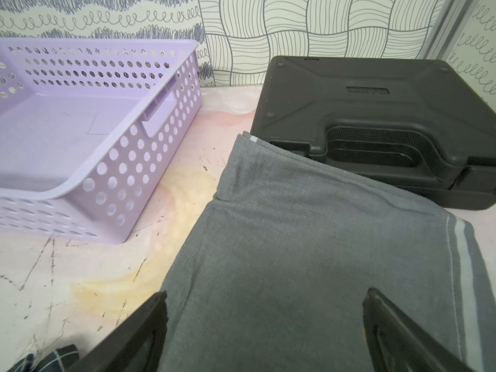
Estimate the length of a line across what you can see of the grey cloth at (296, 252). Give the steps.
Real span: about 25.6 cm
Edge pixels: (179, 252), (479, 252)
Apparent span = 479 - 179 = 300 px
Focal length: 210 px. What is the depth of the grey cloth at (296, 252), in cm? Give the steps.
Distance from the camera = focal length * real span / apparent span = 210 * 25.6 / 300 = 17.9 cm
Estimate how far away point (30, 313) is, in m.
0.161
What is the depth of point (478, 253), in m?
0.179
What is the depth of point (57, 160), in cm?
26.2
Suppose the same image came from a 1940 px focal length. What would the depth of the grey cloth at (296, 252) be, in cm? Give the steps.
Distance from the camera = focal length * real span / apparent span = 1940 * 25.6 / 300 = 165.5 cm
